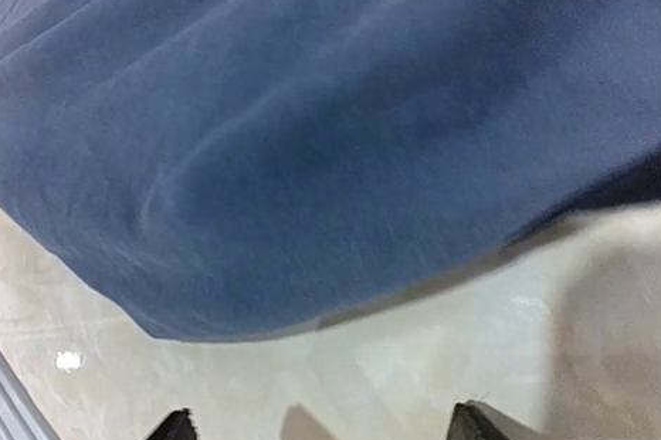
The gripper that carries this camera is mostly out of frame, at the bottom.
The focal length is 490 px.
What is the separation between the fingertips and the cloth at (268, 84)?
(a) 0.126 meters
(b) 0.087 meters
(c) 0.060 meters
b
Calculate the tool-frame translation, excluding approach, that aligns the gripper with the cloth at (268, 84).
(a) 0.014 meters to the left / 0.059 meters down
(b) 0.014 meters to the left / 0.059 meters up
b
